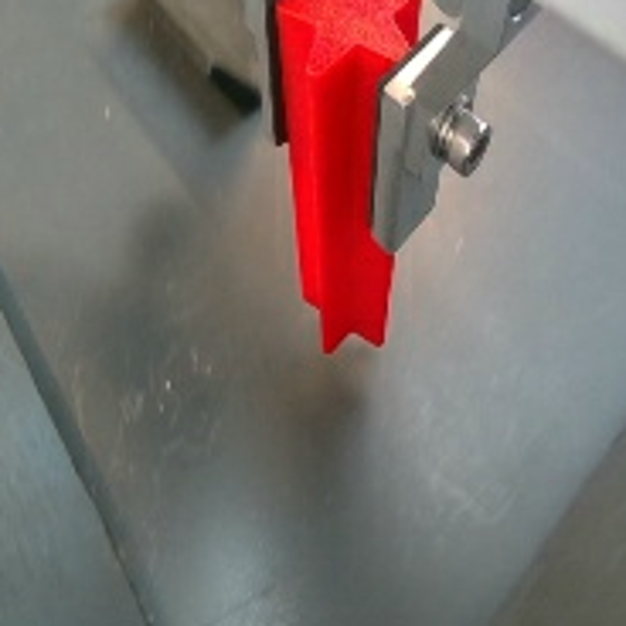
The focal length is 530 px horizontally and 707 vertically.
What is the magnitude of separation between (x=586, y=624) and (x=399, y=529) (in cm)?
6.4

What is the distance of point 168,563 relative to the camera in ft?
0.649

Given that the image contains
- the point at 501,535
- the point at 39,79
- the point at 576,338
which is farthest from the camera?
the point at 39,79

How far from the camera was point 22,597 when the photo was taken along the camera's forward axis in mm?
163

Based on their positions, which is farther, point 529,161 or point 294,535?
point 529,161

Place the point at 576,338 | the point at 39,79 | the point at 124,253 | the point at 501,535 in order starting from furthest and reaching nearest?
1. the point at 39,79
2. the point at 124,253
3. the point at 576,338
4. the point at 501,535

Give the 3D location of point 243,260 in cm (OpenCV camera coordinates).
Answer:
(-3.2, -1.9, 24.7)

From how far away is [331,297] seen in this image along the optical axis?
172mm

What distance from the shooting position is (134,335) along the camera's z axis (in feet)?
0.768

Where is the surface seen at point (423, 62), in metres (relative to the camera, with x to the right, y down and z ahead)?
(0.023, -0.039, 0.107)

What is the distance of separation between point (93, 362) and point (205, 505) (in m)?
0.071

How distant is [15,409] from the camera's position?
201 millimetres

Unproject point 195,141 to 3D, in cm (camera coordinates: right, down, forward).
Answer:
(-6.2, -6.8, 27.8)

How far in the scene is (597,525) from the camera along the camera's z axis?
0.588 feet

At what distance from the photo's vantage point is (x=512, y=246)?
9.61 inches

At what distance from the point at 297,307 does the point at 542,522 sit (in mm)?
116

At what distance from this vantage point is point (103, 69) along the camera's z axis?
0.302 meters

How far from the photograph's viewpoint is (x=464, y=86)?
0.105 m

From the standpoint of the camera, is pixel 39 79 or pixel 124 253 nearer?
pixel 124 253

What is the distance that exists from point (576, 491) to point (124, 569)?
0.169 m

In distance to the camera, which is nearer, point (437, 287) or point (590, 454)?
point (590, 454)

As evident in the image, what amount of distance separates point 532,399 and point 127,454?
163mm
